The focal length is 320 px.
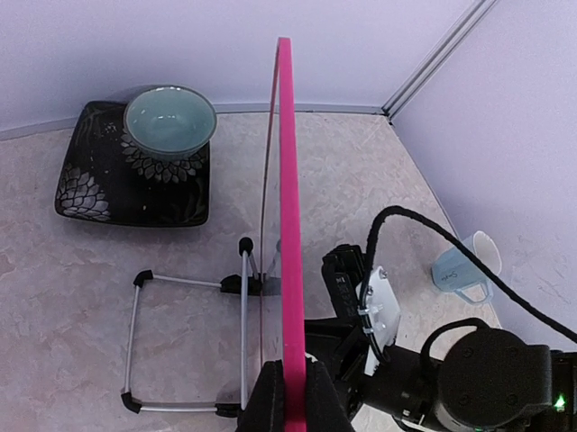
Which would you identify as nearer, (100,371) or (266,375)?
(266,375)

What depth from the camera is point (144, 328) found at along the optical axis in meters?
0.308

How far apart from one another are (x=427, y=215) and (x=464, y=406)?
1.741 feet

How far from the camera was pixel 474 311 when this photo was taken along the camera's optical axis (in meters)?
0.539

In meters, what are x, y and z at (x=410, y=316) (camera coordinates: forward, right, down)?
(0.467, 0.193, 0.159)

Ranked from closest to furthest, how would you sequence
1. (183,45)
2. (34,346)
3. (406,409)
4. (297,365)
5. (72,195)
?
(297,365), (406,409), (34,346), (72,195), (183,45)

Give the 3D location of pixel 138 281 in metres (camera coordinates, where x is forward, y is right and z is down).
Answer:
(0.327, -0.170, 0.073)

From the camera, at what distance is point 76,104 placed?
38.3cm

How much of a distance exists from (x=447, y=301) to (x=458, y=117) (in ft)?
1.353

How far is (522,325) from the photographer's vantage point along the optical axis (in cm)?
57.7

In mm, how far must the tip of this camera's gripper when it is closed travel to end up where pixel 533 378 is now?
133

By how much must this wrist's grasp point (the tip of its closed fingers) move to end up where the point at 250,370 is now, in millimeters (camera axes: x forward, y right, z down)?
(240, -46, 125)

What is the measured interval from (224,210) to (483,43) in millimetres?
641

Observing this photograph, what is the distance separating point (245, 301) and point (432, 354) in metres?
0.319

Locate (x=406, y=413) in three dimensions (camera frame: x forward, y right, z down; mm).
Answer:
(197, 88, 148)

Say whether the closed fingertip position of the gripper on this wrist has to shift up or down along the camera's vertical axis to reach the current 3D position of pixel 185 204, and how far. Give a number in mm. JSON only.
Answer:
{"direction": "up", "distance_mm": 66}

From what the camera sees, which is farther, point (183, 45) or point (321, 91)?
point (321, 91)

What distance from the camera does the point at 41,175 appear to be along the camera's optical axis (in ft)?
1.070

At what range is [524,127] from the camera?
1.678 ft

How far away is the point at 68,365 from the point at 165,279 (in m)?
0.152

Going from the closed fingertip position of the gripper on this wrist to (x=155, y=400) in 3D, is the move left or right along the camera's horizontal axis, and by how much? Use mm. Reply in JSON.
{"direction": "left", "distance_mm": 141}

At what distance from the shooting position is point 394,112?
0.774m

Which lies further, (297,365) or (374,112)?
(374,112)

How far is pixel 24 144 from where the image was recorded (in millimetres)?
331

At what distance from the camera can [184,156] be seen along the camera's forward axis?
1.227 feet

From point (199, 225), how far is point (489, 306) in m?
0.604

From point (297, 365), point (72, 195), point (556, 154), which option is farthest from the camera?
point (556, 154)
